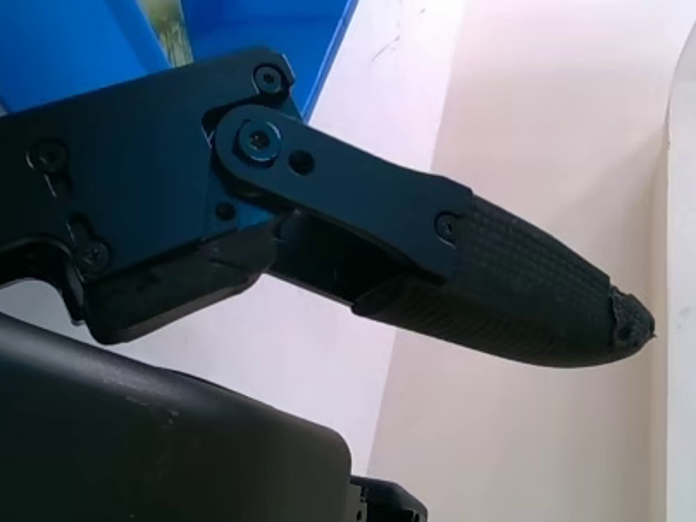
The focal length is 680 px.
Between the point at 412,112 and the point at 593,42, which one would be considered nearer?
the point at 412,112

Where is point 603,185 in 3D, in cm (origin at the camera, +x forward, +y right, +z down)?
(73.1, 26.9, -8.0)

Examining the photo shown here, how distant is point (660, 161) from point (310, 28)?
0.52m

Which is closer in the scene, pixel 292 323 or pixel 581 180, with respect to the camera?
pixel 292 323

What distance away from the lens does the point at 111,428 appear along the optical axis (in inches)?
2.48

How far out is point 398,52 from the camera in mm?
496

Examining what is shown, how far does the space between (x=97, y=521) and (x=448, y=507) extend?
627mm

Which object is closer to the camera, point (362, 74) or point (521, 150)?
point (362, 74)

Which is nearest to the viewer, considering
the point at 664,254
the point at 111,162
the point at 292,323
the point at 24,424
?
the point at 24,424

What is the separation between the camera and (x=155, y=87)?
0.270 feet

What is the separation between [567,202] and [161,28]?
0.59 meters

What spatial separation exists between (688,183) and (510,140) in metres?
0.23

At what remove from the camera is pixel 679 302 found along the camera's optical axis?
0.56 m

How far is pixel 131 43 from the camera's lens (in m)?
0.17

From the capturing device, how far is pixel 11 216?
7.2cm

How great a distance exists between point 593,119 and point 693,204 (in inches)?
8.04

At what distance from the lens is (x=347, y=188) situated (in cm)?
8.8

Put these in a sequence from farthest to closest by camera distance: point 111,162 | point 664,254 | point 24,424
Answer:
1. point 664,254
2. point 111,162
3. point 24,424

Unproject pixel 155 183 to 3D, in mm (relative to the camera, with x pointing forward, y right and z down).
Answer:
(80, -23, -9)

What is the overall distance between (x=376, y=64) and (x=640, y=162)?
1.305ft

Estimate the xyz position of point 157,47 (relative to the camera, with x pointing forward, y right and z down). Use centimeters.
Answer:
(16.9, -4.8, -5.4)

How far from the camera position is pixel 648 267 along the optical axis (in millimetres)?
681

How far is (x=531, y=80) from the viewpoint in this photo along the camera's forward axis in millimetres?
811
